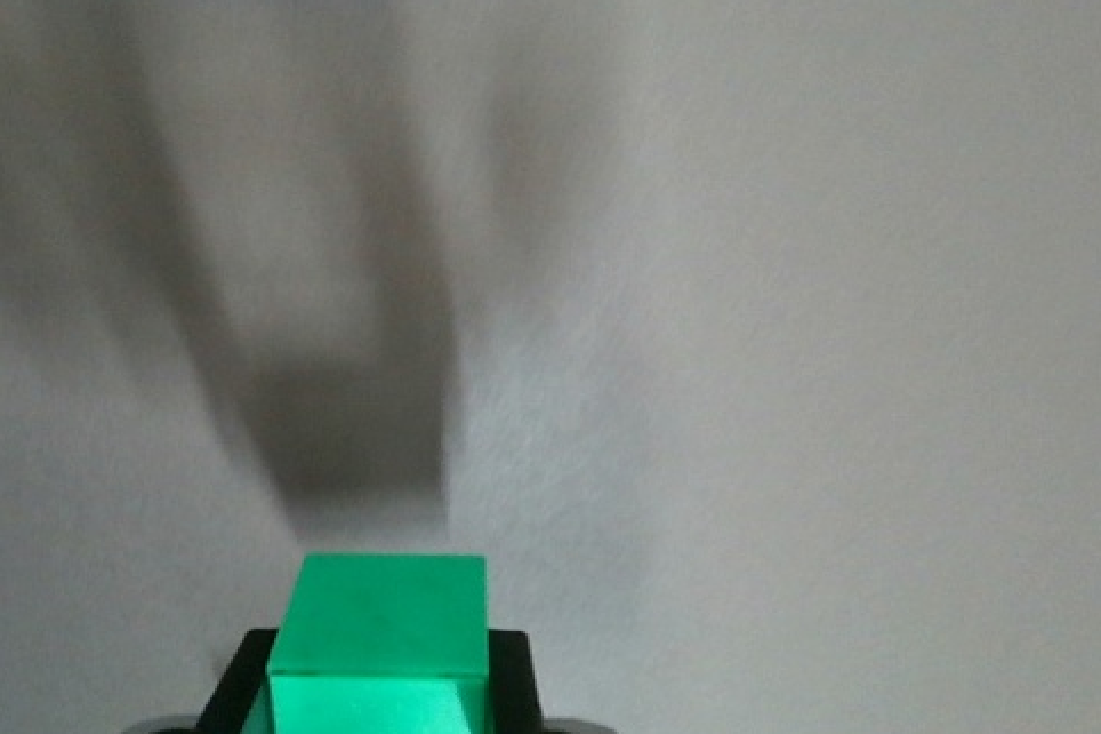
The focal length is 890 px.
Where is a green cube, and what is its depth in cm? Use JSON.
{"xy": [380, 655], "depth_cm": 13.3}
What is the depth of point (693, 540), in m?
0.210
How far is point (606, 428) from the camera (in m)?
0.195
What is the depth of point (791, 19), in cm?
15.4
